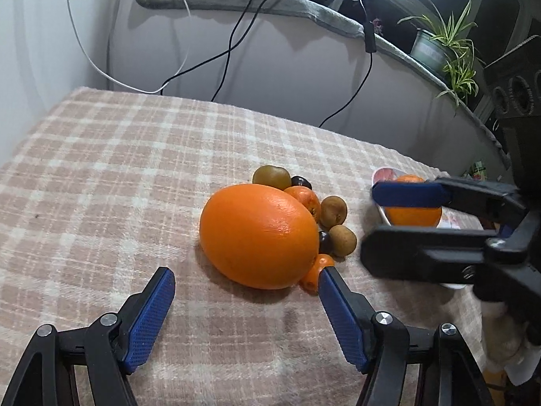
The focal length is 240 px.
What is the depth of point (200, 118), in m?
0.273
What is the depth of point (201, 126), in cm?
26.3
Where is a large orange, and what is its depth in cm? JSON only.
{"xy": [257, 235], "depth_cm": 12.5}
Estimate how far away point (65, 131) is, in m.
0.198
